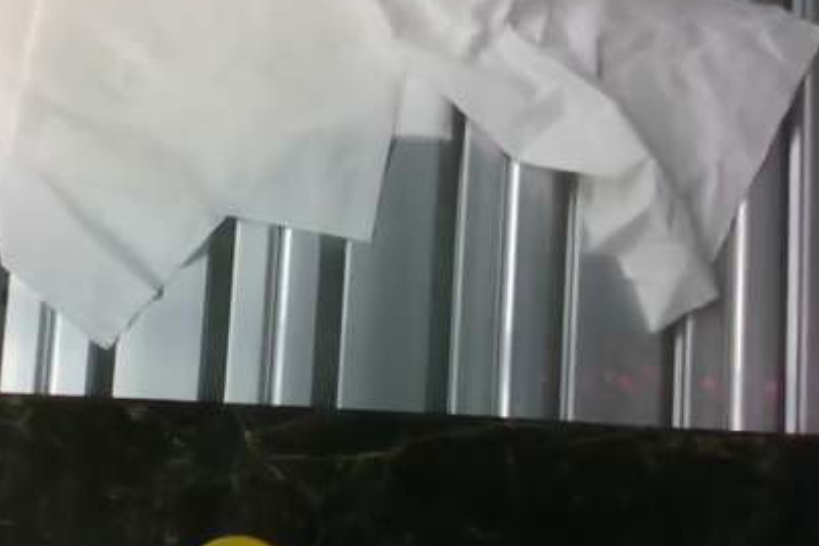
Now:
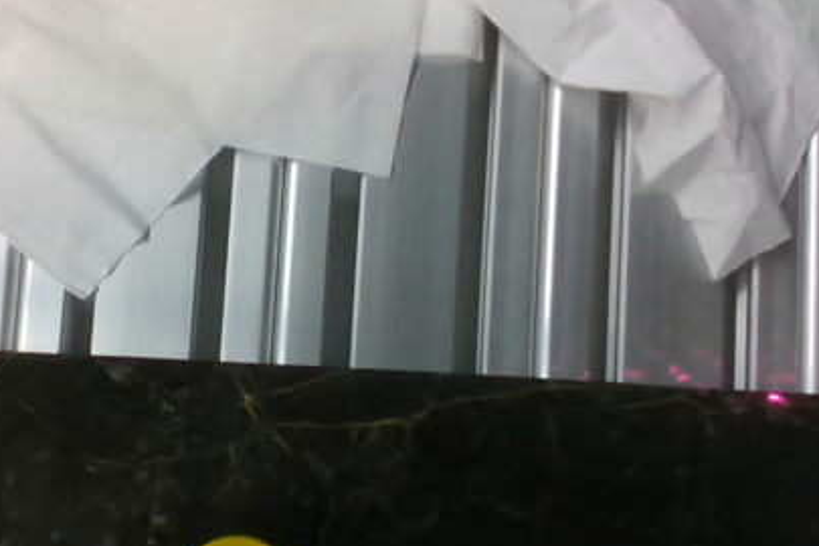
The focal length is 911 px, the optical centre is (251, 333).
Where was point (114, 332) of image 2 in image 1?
[132, 377]
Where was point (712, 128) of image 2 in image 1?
[647, 205]
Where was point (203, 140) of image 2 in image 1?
[208, 210]
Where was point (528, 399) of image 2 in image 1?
[490, 435]
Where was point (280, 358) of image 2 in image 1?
[276, 400]
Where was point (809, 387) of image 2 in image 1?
[736, 424]
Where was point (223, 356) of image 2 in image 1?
[226, 398]
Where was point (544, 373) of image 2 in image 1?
[505, 412]
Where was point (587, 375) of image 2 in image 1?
[542, 413]
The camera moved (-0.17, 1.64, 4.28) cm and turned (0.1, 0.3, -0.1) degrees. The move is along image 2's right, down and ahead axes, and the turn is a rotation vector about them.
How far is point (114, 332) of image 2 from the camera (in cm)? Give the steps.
In image 1: (132, 377)
Lens distortion: small
With the camera's turn undone = (132, 377) rotated by (-0.1, -0.3, 0.1) degrees = (127, 378)
Shift in y = 378 − 332 = 46 px
Pixels from centre = 378 − 333 = 45 px
Depth = (focal length × move down − pixels from centre × move ahead) / shift = (911 × 1.64 − 45 × 4.28) / 46 = (1494.04 − 192.6) / 46 = 1301.44 / 46 = 28.3 cm
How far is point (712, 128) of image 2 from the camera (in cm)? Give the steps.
In image 1: (647, 205)
Lens distortion: small
With the camera's turn undone = (647, 205) rotated by (-0.1, -0.3, 0.1) degrees = (641, 208)
Shift in y = 208 − 128 = 80 px
Pixels from centre = 208 − 333 = -125 px
Depth = (focal length × move down − pixels from centre × move ahead) / shift = (911 × 1.64 − (-125) × 4.28) / 80 = (1494.04 − (-535)) / 80 = 2029.04 / 80 = 25.4 cm
